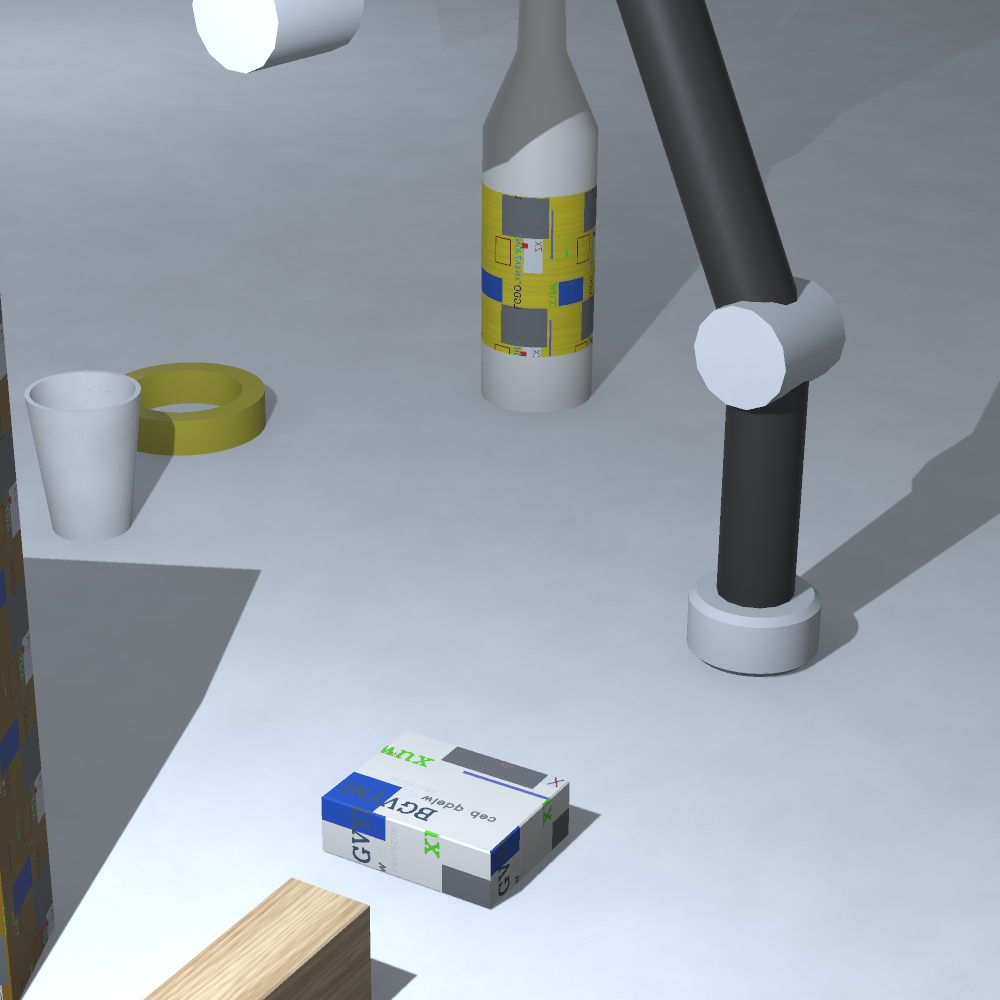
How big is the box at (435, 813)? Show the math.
Real span: about 10.0 cm
Opposite edges: (340, 782), (548, 851)
Span in pixels = sqrt((548 - 340)^2 + (851 - 782)^2) = 219 px
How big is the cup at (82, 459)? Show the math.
Real span: about 10.2 cm
Opposite edges: (82, 371), (82, 541)
Span in pixels = 541 - 371 = 170 px
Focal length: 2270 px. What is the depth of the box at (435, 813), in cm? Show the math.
Distance from the camera = focal length * real span / span in pixels = 2270 * 10.0 / 219 = 103.7 cm
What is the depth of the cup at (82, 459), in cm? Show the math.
Distance from the camera = focal length * real span / span in pixels = 2270 * 10.2 / 170 = 136.2 cm
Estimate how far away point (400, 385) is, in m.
1.57
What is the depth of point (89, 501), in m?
1.33
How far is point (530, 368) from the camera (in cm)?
151.8
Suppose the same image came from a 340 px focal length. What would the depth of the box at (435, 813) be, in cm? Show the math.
Distance from the camera = focal length * real span / span in pixels = 340 * 10.0 / 219 = 15.5 cm
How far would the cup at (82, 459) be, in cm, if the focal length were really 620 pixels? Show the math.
Distance from the camera = focal length * real span / span in pixels = 620 * 10.2 / 170 = 37.2 cm
